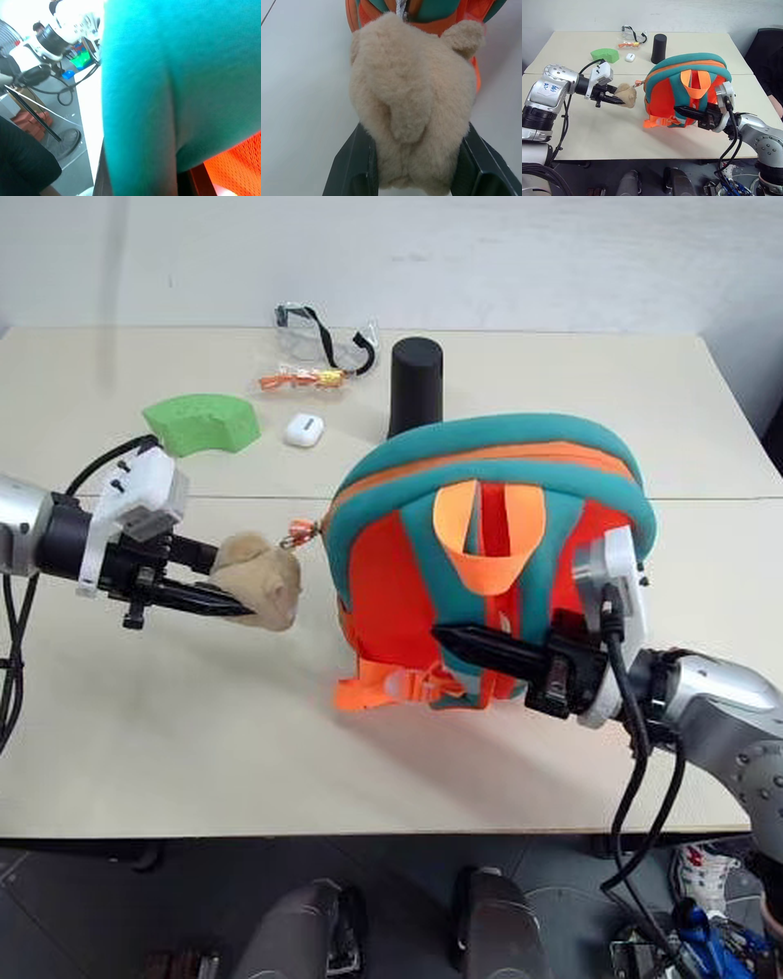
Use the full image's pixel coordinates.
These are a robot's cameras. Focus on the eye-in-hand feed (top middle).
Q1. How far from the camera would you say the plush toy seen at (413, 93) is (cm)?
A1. 6.1 centimetres.

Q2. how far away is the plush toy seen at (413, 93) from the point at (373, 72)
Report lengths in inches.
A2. 0.6 inches.

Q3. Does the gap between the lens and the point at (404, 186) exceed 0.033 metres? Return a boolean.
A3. True

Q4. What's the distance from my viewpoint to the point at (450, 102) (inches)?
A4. 2.6 inches.

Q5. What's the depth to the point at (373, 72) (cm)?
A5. 6.1 centimetres.

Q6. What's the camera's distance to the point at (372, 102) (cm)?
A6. 6.5 centimetres.

